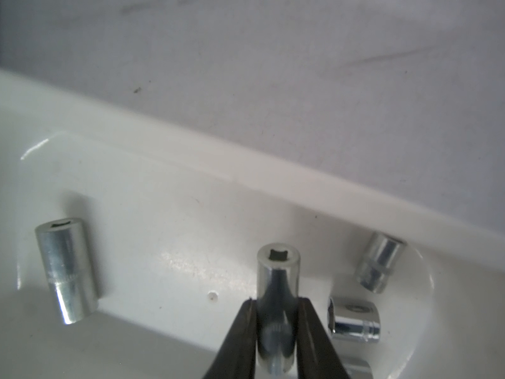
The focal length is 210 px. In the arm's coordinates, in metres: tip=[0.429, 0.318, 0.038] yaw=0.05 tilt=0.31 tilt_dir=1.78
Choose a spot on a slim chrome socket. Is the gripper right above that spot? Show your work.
Slim chrome socket: at (278, 272)
Going straight down, the gripper lands at: (279, 310)
Offset right in the image ≈ 0.000 m
Offset up in the image ≈ 0.026 m
Image right, in the arm's axes = (cos(yaw), sin(yaw)) = (cos(0.05), sin(0.05)) = (0.999, 0.050)
Image up, in the arm's axes = (-sin(yaw), cos(yaw)) = (-0.050, 0.999)
Move = offset right × image right + offset up × image up = 0.000 × (0.999, 0.050) + 0.026 × (-0.050, 0.999) = (-0.001, 0.026) m
Goal = tip + move = (0.429, 0.318) + (-0.001, 0.026) = (0.428, 0.344) m
Length of the move = √((-0.001)² + 0.026²) = 0.026 m
Lined up (within 0.02 m)? 0.026 ≥ 0.02, so no
